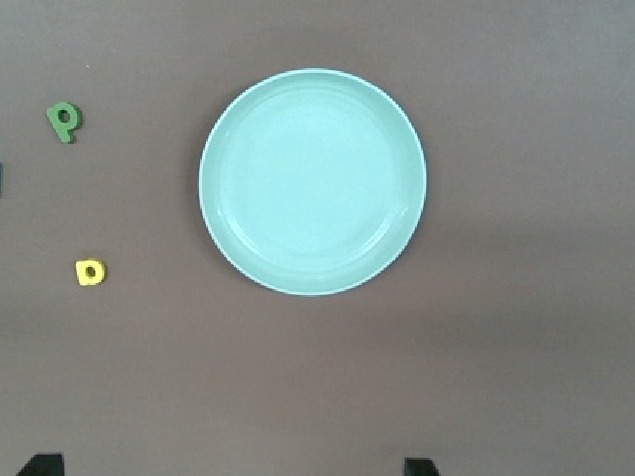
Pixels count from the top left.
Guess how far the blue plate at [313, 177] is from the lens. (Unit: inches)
20.4

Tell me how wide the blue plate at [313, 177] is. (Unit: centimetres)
19.7

